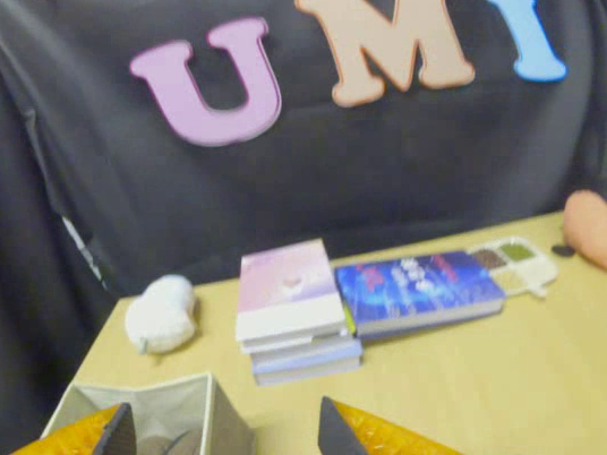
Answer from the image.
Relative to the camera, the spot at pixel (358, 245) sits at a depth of 0.96 m.
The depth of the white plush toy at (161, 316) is 0.62 m.
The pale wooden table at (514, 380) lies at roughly 0.43 m from the camera.
